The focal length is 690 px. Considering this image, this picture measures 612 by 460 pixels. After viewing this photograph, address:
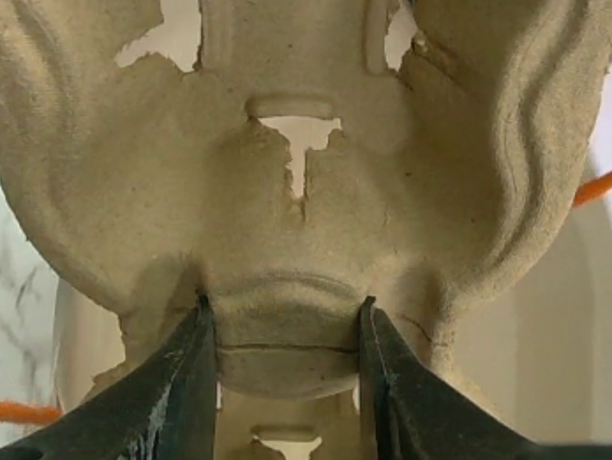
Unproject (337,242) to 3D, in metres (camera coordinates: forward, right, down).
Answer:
(0.144, 0.007, 0.003)

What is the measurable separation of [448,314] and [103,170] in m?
0.073

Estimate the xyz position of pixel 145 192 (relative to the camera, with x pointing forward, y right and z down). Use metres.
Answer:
(0.141, -0.032, -0.007)

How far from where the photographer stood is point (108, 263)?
0.134m

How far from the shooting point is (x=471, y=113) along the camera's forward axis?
0.420 ft

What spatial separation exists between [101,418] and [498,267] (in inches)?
3.05

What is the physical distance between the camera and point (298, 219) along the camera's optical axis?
14.5 centimetres

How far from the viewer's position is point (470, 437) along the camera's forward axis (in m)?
0.079

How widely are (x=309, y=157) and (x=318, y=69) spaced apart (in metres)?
0.019

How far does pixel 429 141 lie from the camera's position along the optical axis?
144 mm

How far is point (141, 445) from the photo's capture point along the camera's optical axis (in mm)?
81

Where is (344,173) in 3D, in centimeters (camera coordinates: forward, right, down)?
(15.0, 0.8, -1.2)

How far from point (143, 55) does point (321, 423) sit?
10.1cm

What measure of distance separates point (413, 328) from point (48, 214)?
7.6cm

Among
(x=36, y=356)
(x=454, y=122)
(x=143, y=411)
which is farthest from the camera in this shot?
(x=36, y=356)

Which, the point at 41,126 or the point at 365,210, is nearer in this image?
the point at 41,126

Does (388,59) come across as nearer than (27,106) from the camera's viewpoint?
No

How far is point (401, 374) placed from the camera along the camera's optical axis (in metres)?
0.103

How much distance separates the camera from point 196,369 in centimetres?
11.3

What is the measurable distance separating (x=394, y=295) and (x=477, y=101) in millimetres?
43

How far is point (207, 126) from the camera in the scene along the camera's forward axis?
149mm

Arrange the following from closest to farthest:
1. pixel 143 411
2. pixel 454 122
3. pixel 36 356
pixel 143 411, pixel 454 122, pixel 36 356

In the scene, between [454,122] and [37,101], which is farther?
[454,122]
